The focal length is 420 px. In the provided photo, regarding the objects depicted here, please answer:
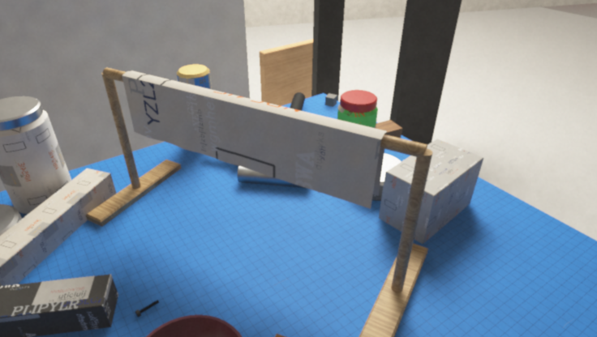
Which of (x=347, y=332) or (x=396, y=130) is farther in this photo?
(x=396, y=130)

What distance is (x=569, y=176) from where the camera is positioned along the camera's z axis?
193.8 cm

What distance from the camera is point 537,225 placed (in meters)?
0.575

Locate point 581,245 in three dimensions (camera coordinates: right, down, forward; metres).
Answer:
(0.356, 0.097, 0.544)

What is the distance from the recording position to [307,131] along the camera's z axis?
40.7cm

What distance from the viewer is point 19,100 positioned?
545mm

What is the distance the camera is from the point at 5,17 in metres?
0.818

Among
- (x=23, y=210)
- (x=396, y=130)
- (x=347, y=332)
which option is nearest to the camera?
(x=347, y=332)

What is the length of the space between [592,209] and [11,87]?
202.0cm

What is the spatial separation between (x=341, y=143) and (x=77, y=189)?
1.279 feet

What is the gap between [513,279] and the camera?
0.497 metres

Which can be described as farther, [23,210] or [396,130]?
[396,130]

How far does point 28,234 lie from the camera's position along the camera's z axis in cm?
49.6

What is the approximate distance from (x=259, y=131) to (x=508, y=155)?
1958 millimetres

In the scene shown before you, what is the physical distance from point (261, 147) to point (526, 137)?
2.162m

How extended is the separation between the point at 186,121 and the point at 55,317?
24.2 cm

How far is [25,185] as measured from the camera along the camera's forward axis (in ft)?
1.799

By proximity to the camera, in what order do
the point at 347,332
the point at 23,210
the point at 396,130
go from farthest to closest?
the point at 396,130, the point at 23,210, the point at 347,332

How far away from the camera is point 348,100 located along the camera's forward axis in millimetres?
659

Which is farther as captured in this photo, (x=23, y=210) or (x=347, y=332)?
(x=23, y=210)

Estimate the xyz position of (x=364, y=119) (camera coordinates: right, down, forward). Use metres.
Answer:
(0.102, -0.076, 0.660)

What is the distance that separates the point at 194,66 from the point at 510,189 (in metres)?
1.610

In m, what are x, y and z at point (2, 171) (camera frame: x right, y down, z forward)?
(-0.386, 0.004, 0.537)
